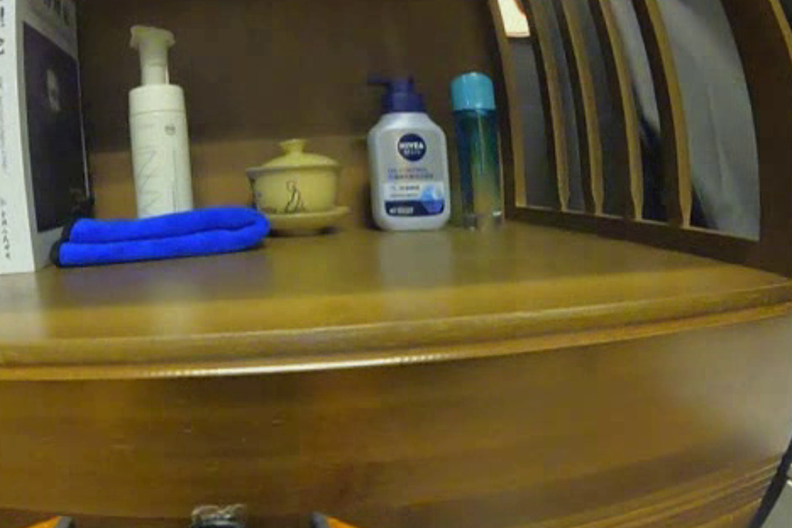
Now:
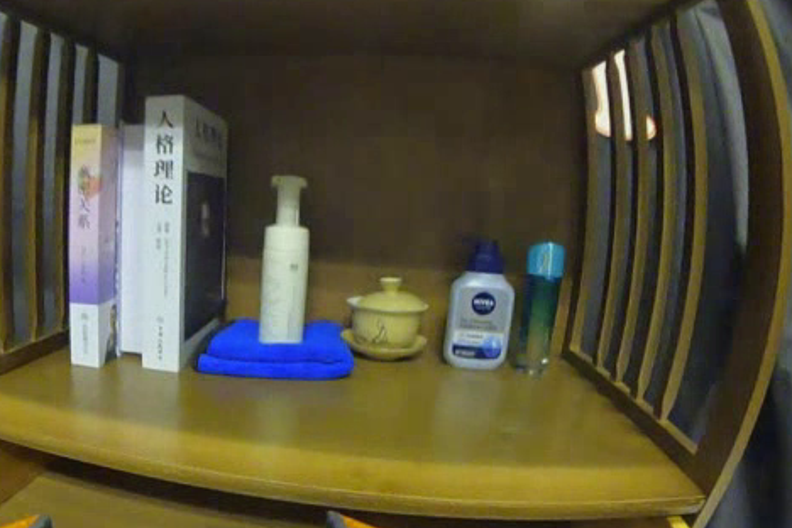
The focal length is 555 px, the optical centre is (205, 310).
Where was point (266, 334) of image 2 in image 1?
[146, 212]
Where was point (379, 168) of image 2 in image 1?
[253, 35]
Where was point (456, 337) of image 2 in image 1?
[386, 192]
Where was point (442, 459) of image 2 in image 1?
[456, 288]
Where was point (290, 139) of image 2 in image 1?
[144, 17]
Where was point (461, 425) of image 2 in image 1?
[446, 265]
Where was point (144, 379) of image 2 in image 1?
out of view
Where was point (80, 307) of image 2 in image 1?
out of view
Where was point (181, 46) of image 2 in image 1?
out of view
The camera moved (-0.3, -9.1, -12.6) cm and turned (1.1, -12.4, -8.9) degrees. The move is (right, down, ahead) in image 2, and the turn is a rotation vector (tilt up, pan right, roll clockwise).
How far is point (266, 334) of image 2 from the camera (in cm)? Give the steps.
Match in image 1: (146, 212)
Lens distortion: too large to triangulate
Estimated depth ≈ 52.5 cm
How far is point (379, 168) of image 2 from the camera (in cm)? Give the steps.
Match in image 1: (253, 35)
Lens distortion: too large to triangulate
Estimated depth ≈ 56.6 cm
